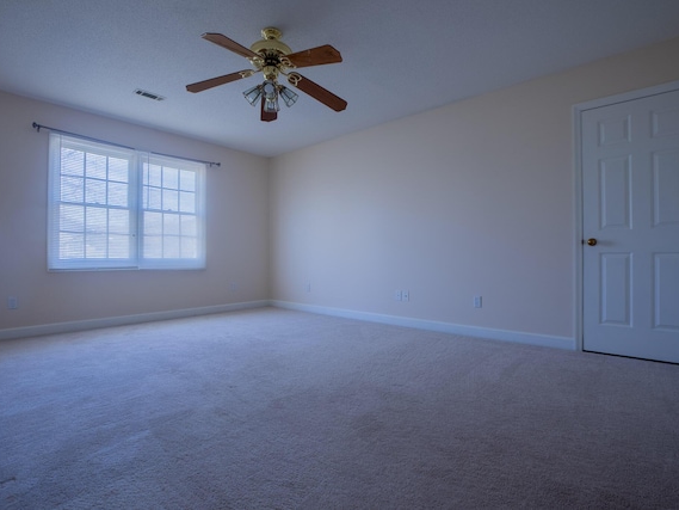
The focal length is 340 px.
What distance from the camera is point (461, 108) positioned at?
3855 mm

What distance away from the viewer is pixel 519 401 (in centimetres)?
206

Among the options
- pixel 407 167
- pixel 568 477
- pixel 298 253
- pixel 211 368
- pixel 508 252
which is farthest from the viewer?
pixel 298 253

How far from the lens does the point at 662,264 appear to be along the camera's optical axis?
2.78 m

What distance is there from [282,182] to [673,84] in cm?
494

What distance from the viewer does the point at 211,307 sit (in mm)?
5323

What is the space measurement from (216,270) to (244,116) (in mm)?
2453

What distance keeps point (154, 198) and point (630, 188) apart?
18.0 feet

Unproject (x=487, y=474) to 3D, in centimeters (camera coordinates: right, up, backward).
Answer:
(60, -90, -137)

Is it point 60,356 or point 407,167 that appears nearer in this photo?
point 60,356

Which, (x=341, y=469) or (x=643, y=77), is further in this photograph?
(x=643, y=77)

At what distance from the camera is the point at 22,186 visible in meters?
3.71

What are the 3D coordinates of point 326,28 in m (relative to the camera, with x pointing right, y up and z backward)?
(-0.10, 1.75, -2.59)

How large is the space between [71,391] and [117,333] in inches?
72.1

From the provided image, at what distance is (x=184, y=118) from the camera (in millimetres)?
4339

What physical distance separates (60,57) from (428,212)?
396 centimetres

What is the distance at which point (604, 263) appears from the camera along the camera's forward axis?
9.95ft

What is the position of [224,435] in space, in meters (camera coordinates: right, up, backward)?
(-0.58, -0.91, -1.69)

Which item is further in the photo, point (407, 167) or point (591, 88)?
point (407, 167)

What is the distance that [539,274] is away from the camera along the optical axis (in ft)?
11.0

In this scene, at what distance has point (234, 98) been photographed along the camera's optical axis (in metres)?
3.73

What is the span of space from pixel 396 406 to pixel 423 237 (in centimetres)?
255

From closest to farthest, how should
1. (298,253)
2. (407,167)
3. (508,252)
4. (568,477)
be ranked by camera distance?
(568,477) < (508,252) < (407,167) < (298,253)
